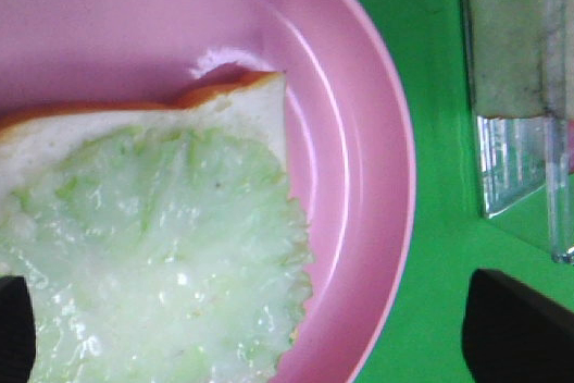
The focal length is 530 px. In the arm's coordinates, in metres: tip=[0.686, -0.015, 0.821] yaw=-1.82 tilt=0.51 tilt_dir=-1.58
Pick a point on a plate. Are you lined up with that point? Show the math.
Plate: at (20, 20)
Spot straight below the gripper: (153, 225)
Error right in the image ≈ -0.033 m
Error up in the image ≈ 0.063 m
Image right, in the arm's axes = (cos(yaw), sin(yaw)) = (cos(-1.82), sin(-1.82)) = (-0.247, -0.969)
Image up, in the arm's axes = (-sin(yaw), cos(yaw)) = (0.969, -0.247)
Move = error right * image right + error up * image up = -0.033 * (-0.247, -0.969) + 0.063 * (0.969, -0.247) = (0.069, 0.016) m
New position = tip + move = (0.686, -0.015) + (0.069, 0.016) = (0.755, 0.001) m
Distance to move = sqrt(0.069^2 + 0.016^2) = 0.071 m
Lined up (within 0.02 m)? 0.071 >= 0.02, so no
